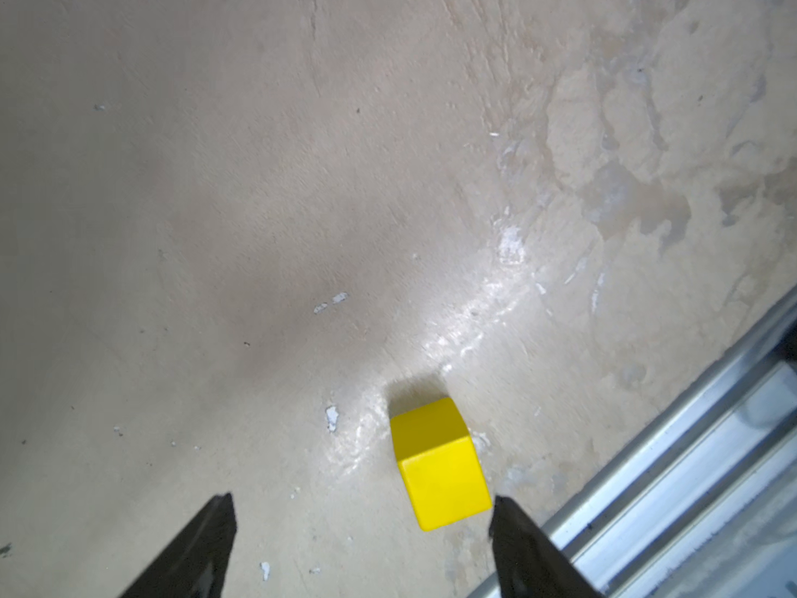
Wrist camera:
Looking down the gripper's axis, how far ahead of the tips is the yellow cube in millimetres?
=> About 33 mm along the axis.
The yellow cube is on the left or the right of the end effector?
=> The yellow cube? right.
